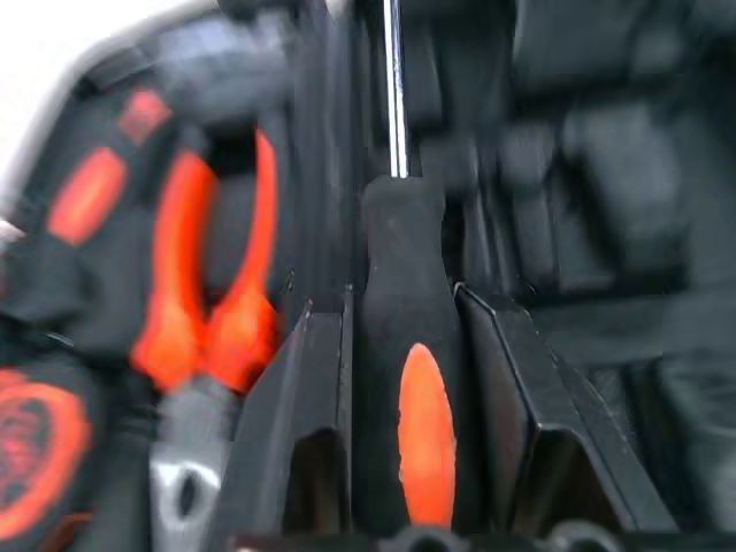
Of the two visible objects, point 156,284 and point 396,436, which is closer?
point 396,436

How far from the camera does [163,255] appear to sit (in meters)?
0.149

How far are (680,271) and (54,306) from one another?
0.635ft

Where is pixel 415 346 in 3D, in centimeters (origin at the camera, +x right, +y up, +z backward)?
(0.8, -1.2, -7.7)

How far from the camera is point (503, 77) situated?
0.499 feet

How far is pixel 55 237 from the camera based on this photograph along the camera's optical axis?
0.556 ft

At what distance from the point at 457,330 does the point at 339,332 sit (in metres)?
0.022

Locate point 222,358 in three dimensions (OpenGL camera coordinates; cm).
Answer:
(-4.1, -2.2, -12.6)

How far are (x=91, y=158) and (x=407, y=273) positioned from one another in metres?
0.166

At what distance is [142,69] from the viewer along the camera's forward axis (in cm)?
21.2

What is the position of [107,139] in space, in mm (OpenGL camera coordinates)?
(-111, 59, -191)

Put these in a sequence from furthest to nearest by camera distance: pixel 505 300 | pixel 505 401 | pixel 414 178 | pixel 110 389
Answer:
pixel 110 389
pixel 414 178
pixel 505 300
pixel 505 401

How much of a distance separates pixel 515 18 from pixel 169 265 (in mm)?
149

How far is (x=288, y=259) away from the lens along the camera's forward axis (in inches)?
5.28

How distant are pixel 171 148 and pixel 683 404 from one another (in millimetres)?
183

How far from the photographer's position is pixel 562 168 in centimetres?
13.0

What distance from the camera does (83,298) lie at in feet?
0.500

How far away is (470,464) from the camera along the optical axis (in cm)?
7.0

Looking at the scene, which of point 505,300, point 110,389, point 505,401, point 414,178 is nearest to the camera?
point 505,401

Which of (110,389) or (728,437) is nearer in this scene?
(728,437)

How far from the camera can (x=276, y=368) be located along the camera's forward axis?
0.069m

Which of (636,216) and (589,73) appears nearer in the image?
(636,216)

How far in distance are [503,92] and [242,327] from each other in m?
0.113
